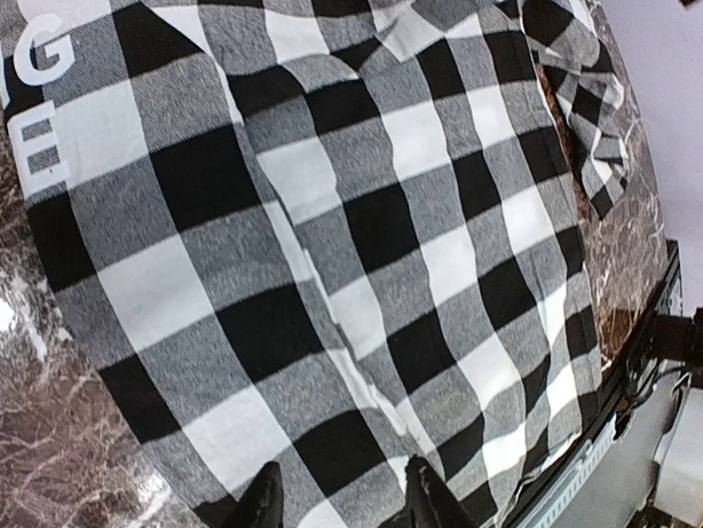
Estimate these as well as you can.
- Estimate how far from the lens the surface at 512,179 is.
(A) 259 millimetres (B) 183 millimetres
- A
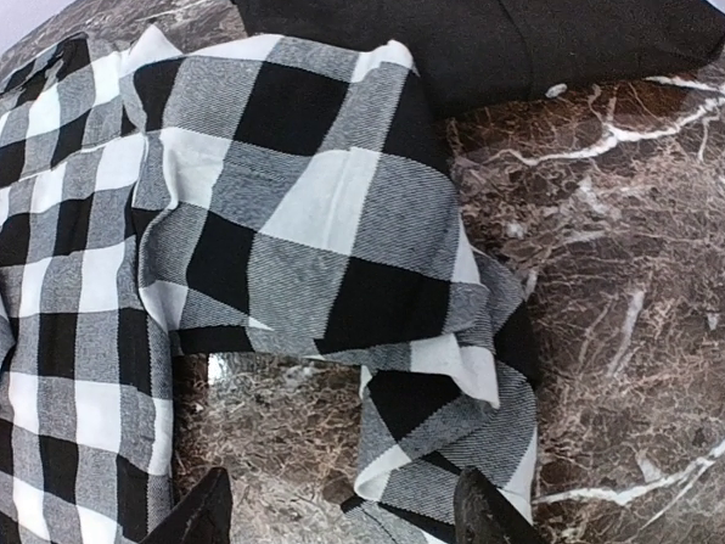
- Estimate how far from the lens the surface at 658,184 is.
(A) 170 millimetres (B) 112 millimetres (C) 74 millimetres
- A
